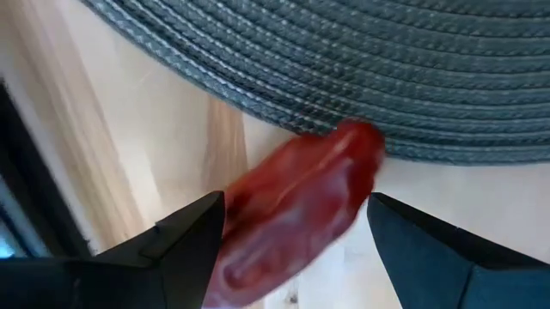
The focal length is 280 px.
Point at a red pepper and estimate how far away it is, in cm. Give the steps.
Position in the image: (295, 200)
Edge pixels: (253, 169), (319, 254)
Span in pixels = √((319 - 253)² + (254 - 169)²) = 108 px
Real span ≈ 4.1 cm
Depth = focal length · real span / span in pixels = 280 · 4.1 / 108 = 10.6 cm
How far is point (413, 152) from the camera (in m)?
0.107
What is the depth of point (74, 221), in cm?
14.1
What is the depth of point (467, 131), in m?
0.102
